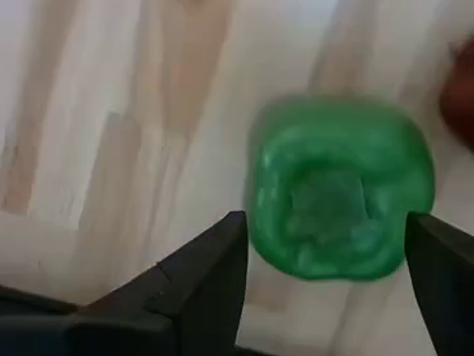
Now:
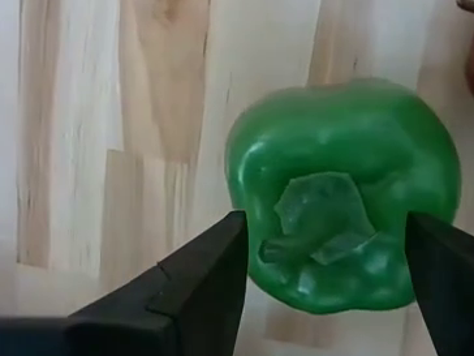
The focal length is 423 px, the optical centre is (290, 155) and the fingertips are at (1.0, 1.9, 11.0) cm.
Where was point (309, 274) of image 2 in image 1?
[309, 249]
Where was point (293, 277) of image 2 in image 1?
[294, 250]
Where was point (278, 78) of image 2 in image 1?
[284, 75]
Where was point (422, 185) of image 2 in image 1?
[409, 188]
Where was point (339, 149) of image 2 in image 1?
[350, 152]
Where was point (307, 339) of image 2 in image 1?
[266, 301]
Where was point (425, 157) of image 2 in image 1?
[413, 167]
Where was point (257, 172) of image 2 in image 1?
[281, 161]
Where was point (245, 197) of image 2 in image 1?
[267, 179]
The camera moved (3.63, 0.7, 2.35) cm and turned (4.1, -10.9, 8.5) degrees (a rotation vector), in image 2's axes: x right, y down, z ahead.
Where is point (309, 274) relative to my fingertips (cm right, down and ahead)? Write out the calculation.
In image 1: (309, 249)
Lens distortion: small
Without the rotation = (309, 249) rotated by (-4.1, 10.9, -8.5) degrees = (409, 275)
Parallax in x = 409 - 309 = 100 px
Pixels from centre = 409 - 290 = 119 px
Depth = (focal length * move right - pixels from centre * move ahead) / parallax = (423 * 3.63 - 119 * 2.35) / 100 = (1535.49 - 279.65) / 100 = 1255.84 / 100 = 12.6 cm
Right of the camera = (x - centre x) * depth / focal length = (309 - 290) * 12.6 / 423 = 0.6 cm
Down from the camera = (y - centre y) * depth / focal length = (274 - 155) * 12.6 / 423 = 3.5 cm
Offset = (right, down, depth) - fingertips = (0.6, 3.5, 12.6) - (1.0, 1.9, 11.0) = (-0.4, 1.6, 1.6) cm
Would closing now pinch that exact spot? no
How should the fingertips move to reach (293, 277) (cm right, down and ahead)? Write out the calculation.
In image 1: (294, 250)
Lens distortion: small
Without the rotation = (294, 250) rotated by (-4.1, 10.9, -8.5) degrees = (393, 277)
Parallax in x = 393 - 293 = 100 px
Pixels from centre = 393 - 290 = 103 px
Depth = (focal length * move right - pixels from centre * move ahead) / parallax = (423 * 3.63 - 103 * 2.35) / 100 = (1535.49 - 242.05) / 100 = 1293.44 / 100 = 12.9 cm
Right of the camera = (x - centre x) * depth / focal length = (293 - 290) * 12.9 / 423 = 0.1 cm
Down from the camera = (y - centre y) * depth / focal length = (277 - 155) * 12.9 / 423 = 3.7 cm
Offset = (right, down, depth) - fingertips = (0.1, 3.7, 12.9) - (1.0, 1.9, 11.0) = (-0.9, 1.8, 1.9) cm
Would closing now pinch that exact spot? no
